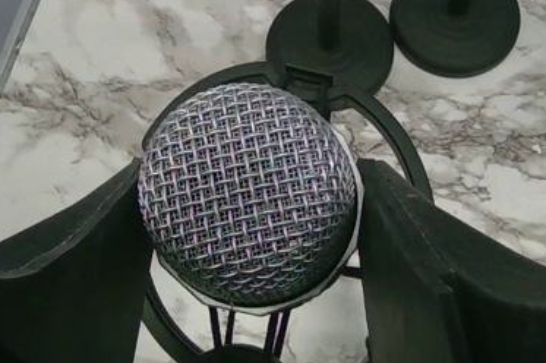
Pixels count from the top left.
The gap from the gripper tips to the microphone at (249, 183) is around 0.029 m.
